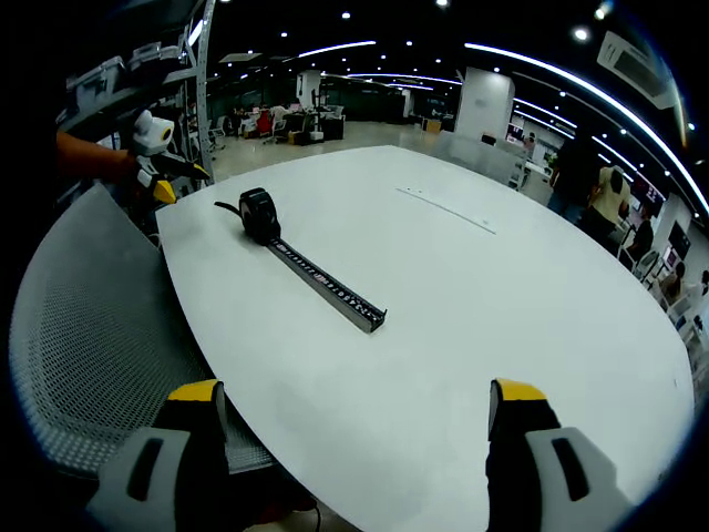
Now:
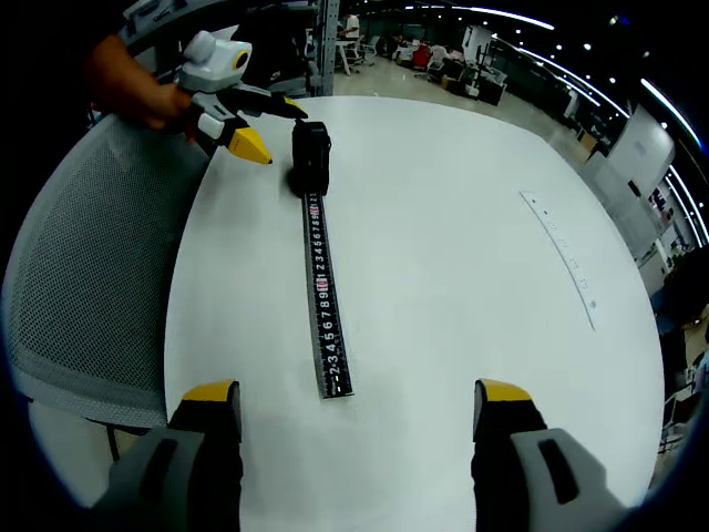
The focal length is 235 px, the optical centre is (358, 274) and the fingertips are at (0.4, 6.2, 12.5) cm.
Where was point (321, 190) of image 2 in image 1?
[277, 234]
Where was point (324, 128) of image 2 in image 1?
[261, 191]
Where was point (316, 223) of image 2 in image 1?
[288, 253]
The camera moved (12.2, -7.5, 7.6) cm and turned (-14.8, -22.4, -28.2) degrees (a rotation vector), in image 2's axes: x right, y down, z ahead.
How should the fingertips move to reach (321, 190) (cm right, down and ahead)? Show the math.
In image 1: (277, 234)
Lens distortion: small
Corrected for the turn = (277, 234) rotated by (14.8, 22.4, 28.2) degrees = (411, 158)
Disparity in x = 411 - 321 = 90 px
Pixels from centre = 411 - 358 = 53 px
Depth = (focal length × move right - pixels from centre × move ahead) / disparity = (235 × 12.2 - 53 × 7.6) / 90 = (2867 - 402.8) / 90 = 2464.2 / 90 = 27.4 cm
Right of the camera ≈ -4.6 cm
Down from the camera ≈ -10.4 cm
From the fingertips = (right, down, depth) - fingertips = (-4.6, -10.4, 27.4) - (0.4, 6.2, 12.5) = (-5.0, -16.6, 14.9) cm
Between the fingers? no
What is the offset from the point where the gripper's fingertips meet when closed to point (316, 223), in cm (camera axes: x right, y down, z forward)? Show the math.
In image 1: (288, 253)
Lens distortion: small
Corrected for the turn = (288, 253) rotated by (14.8, 22.4, 28.2) degrees = (412, 182)
Disparity in x = 412 - 316 = 96 px
Pixels from centre = 412 - 358 = 54 px
Depth = (focal length × move right - pixels from centre × move ahead) / disparity = (235 × 12.2 - 54 × 7.6) / 96 = (2867 - 410.4) / 96 = 2456.6 / 96 = 25.6 cm
Right of the camera ≈ -4.8 cm
Down from the camera ≈ -5.7 cm
From the fingertips = (right, down, depth) - fingertips = (-4.8, -5.7, 25.6) - (0.4, 6.2, 12.5) = (-5.2, -11.9, 13.1) cm
Between the fingers? no
